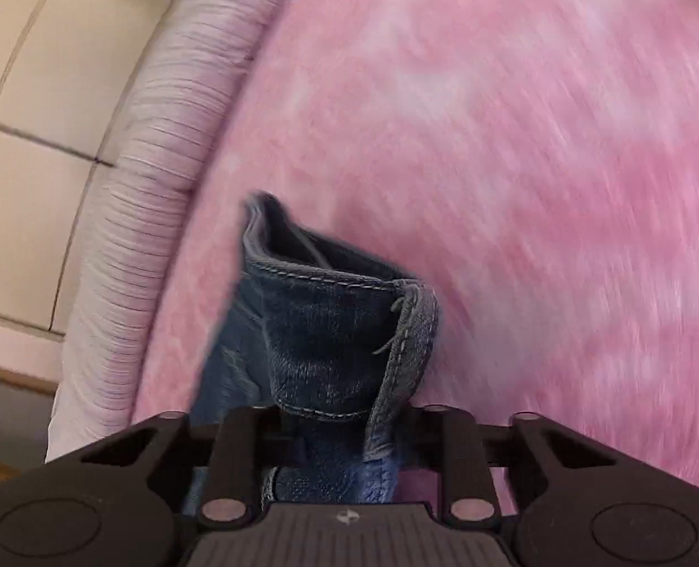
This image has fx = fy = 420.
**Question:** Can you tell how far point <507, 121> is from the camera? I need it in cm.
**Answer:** 17.5

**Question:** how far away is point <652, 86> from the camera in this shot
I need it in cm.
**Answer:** 11.7

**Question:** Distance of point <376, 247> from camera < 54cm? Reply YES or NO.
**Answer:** YES

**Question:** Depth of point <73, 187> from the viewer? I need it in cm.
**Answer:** 158.9

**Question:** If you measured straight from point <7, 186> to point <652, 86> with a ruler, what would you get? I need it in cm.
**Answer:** 216.9

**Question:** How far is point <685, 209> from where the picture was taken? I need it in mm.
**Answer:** 102

